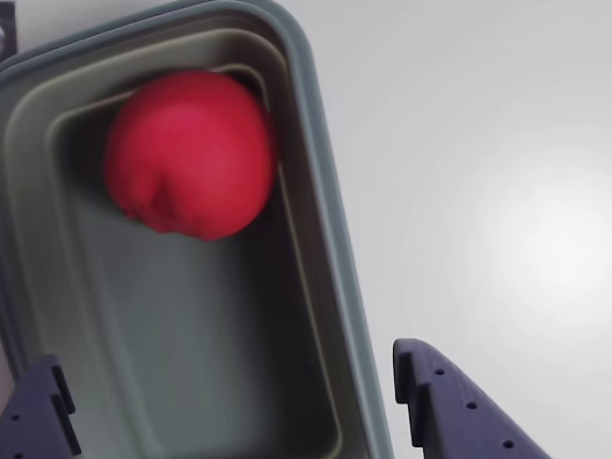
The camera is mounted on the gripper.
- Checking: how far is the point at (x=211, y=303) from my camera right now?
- 245 mm from the camera.
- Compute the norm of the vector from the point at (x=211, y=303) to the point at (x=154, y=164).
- approx 74 mm
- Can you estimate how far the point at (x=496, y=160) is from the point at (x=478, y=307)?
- They're about 64 mm apart.
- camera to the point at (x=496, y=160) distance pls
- Looks like 260 mm.
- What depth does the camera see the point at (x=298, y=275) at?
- Roughly 236 mm.
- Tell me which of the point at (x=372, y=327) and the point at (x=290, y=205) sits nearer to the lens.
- The closer one is the point at (x=290, y=205).
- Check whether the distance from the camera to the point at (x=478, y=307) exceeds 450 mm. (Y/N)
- N
